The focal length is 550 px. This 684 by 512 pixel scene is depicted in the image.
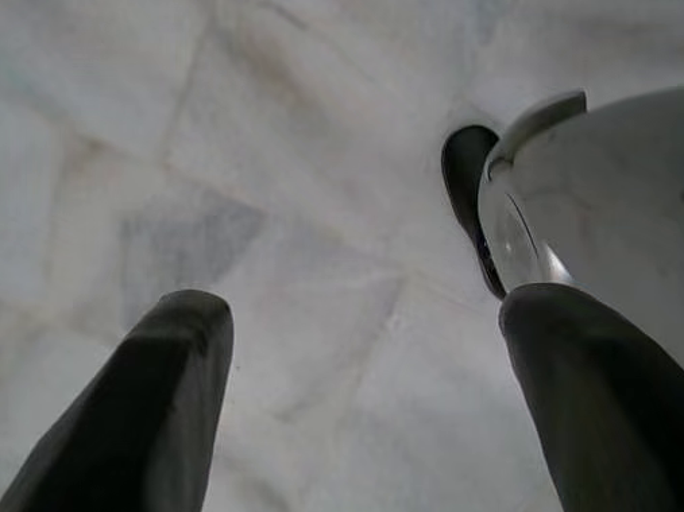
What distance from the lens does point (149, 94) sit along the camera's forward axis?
630 mm

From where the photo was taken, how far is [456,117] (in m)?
0.59

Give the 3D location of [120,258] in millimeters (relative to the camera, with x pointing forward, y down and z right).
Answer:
(679, 3, -274)

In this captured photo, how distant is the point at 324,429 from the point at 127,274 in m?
0.32

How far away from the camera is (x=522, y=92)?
22.79 inches

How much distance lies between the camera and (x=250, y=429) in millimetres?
709

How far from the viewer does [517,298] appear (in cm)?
10.1

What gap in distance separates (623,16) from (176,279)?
0.56 metres

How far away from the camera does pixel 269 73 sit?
23.91 inches

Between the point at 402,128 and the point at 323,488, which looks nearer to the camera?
the point at 402,128

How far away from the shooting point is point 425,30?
57.7cm

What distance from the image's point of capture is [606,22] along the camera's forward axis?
55.6cm

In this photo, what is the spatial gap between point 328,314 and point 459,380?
17.5 cm

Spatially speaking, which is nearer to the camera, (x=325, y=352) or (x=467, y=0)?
(x=467, y=0)

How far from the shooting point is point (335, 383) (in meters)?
0.68

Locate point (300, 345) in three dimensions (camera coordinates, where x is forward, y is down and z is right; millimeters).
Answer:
(674, 111, -51)

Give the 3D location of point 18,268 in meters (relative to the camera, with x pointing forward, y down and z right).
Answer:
(0.710, 0.017, -0.422)

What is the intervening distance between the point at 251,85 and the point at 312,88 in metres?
0.07

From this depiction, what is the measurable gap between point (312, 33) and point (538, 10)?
0.756ft

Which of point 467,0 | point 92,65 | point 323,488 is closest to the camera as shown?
point 467,0

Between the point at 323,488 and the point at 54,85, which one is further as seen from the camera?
the point at 323,488

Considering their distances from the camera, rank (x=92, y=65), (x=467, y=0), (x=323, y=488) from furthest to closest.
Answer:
(x=323, y=488) > (x=92, y=65) > (x=467, y=0)

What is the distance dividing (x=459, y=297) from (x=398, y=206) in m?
0.13
